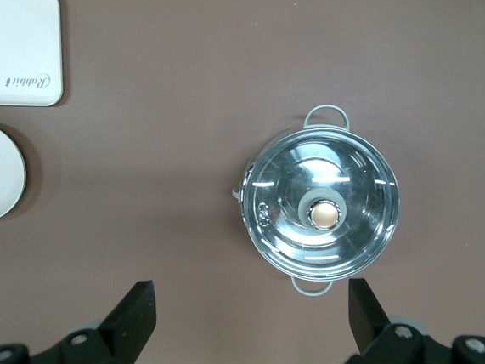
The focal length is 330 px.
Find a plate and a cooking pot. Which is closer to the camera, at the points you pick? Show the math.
Plate: at (12, 163), depth: about 63.3 cm
Cooking pot: at (316, 194), depth: about 47.2 cm
Depths: 47.2 < 63.3
Closer: cooking pot
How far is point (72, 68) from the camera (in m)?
0.63
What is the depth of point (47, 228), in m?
0.66
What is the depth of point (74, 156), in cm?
64.7
